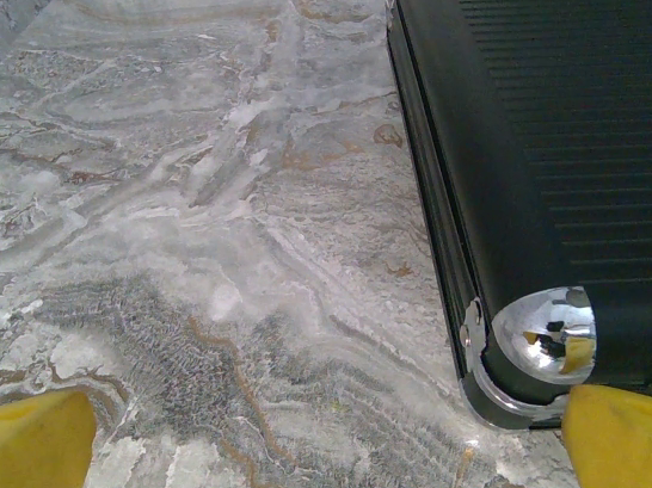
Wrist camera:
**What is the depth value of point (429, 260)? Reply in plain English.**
Depth: 7.0 inches.

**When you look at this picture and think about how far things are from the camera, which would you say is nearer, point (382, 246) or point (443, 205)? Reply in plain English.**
Point (443, 205) is closer.

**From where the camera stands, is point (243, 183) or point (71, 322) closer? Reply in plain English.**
It looks like point (71, 322) is nearer.

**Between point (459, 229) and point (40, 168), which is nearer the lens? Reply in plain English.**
Closer: point (459, 229)

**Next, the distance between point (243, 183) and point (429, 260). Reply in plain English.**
roughly 3.5 inches

